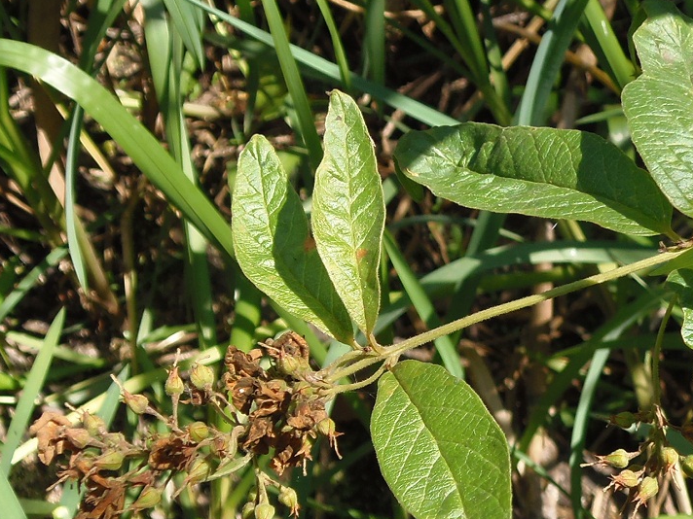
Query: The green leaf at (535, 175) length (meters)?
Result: close to 0.070 m
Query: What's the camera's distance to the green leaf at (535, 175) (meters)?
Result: The green leaf at (535, 175) sits about 0.293 m away.
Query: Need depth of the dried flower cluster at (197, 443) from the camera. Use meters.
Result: Somewhere near 0.264 m.
